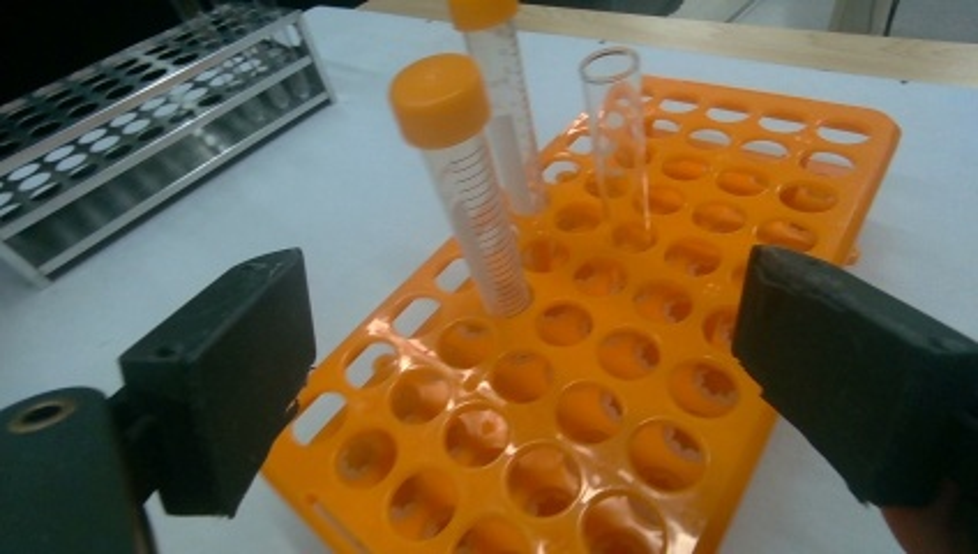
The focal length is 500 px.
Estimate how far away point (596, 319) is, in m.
0.16
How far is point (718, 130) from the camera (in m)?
0.21
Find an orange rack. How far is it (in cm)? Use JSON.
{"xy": [554, 430], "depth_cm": 13.6}
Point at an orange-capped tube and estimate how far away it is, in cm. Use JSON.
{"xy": [439, 102], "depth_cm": 10.2}
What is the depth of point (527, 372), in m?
0.15
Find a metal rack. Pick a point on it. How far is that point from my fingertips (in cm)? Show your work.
Where the fingertips would meet: pixel (527, 306), depth ≈ 11.2 cm
Metal rack: pixel (114, 137), depth ≈ 33.5 cm
Forward = object depth - fingertip depth = 33.5 - 11.2 = 22.3 cm
Right of the fingertips ≈ -26.1 cm
Down from the fingertips ≈ -10.0 cm
Distance = √(forward² + right² + down²) = √(22.3² + (-26.1)² + (-10.0)²) = 35.8 cm
